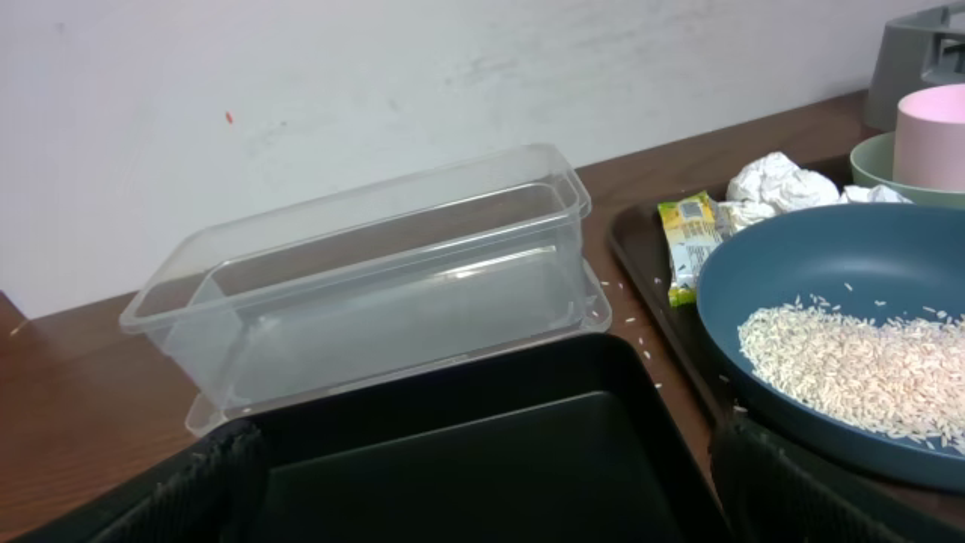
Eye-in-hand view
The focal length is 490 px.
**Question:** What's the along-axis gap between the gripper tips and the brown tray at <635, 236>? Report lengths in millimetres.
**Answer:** 355 millimetres.

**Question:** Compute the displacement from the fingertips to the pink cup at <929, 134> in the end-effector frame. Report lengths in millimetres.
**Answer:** Right by 293 millimetres, then up by 13 millimetres, then forward by 258 millimetres.

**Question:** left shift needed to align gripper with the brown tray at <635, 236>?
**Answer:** No.

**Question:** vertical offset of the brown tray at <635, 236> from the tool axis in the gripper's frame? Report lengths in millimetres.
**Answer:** Down by 98 millimetres.

